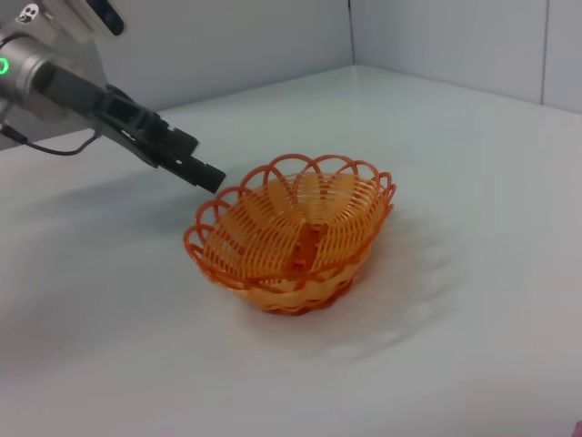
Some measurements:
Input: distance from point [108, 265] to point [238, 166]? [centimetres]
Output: 20.0 centimetres.
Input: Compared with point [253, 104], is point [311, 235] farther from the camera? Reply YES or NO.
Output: NO.
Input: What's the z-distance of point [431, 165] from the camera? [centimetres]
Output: 50.8 centimetres.
